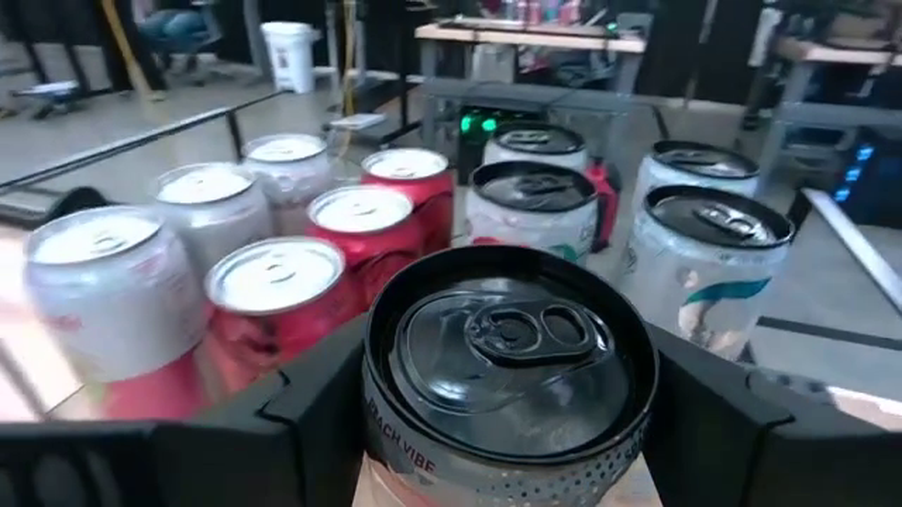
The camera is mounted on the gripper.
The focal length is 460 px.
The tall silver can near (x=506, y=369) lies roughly 2.1 cm from the fingertips.
